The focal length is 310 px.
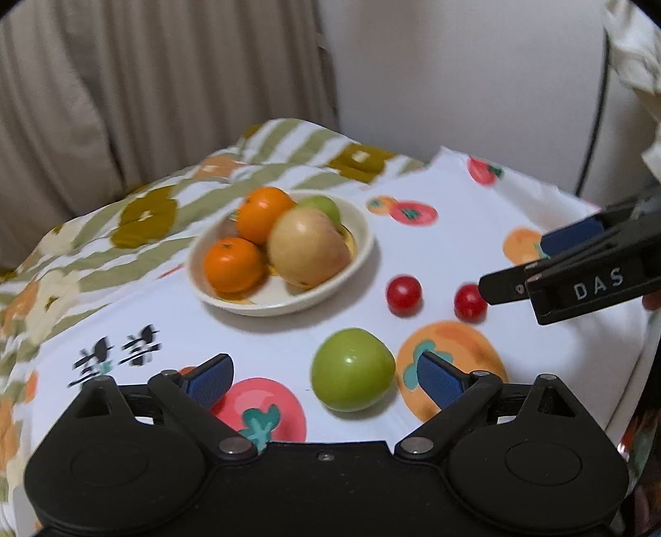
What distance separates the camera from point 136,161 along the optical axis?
100.3 cm

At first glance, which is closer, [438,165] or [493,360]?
[493,360]

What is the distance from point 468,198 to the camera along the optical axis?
14.79 inches

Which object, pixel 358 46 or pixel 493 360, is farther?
pixel 358 46

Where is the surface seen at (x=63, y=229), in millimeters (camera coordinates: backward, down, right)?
(-852, -221, -1012)

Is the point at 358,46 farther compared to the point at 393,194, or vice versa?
the point at 358,46

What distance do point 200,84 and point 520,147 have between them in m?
1.187

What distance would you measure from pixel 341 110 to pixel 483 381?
57.61 inches

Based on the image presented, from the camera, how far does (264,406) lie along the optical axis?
209 millimetres

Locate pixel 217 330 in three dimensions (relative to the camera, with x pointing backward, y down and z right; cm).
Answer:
(-26.8, 4.0, -9.9)

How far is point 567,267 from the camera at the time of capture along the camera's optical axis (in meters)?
0.089

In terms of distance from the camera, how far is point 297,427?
0.639 feet

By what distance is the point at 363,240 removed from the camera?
0.294m

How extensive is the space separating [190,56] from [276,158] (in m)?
0.607

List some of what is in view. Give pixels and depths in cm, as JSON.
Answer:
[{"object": "cloth", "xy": [256, 331], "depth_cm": 26.1}, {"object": "bowl", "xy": [364, 231], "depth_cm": 30.2}]

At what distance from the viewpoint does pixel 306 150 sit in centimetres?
97.7

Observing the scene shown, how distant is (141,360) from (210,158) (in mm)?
1029

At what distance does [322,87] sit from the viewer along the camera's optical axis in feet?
3.930
